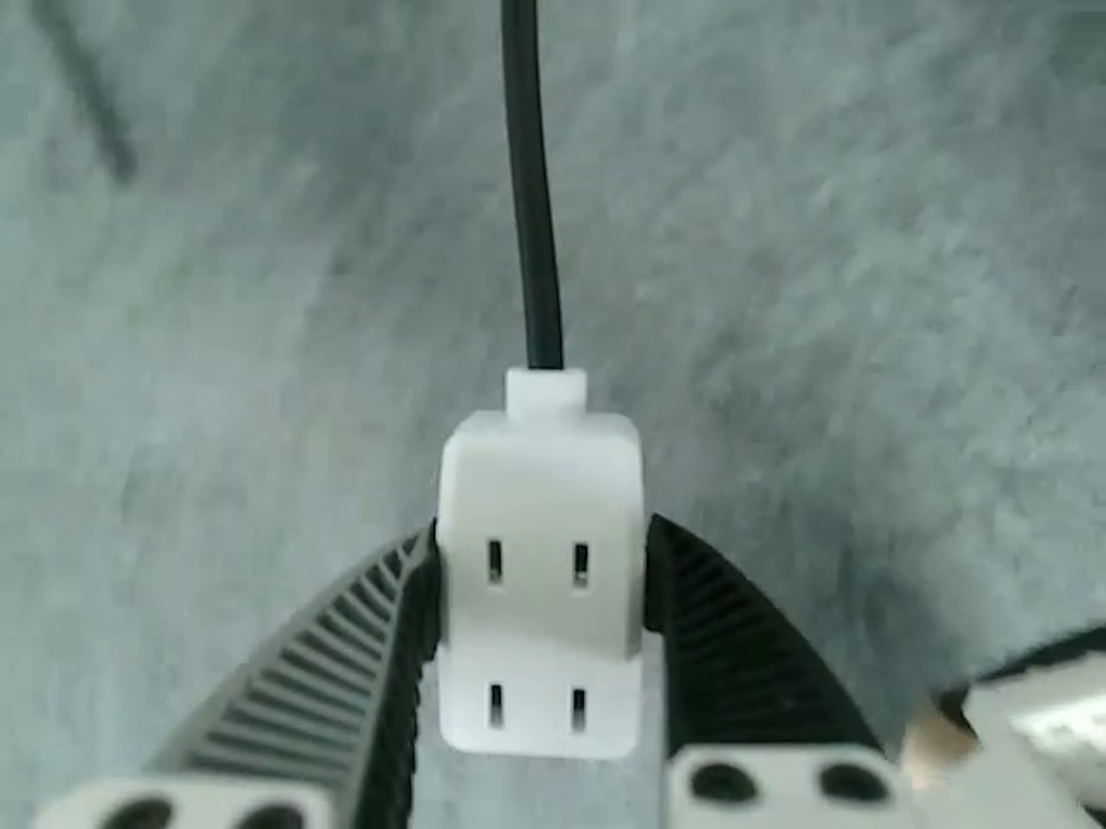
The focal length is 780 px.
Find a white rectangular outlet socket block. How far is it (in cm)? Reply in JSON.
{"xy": [543, 491], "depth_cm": 11.4}
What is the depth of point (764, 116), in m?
0.188
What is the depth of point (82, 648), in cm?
25.4
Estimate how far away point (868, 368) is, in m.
0.201
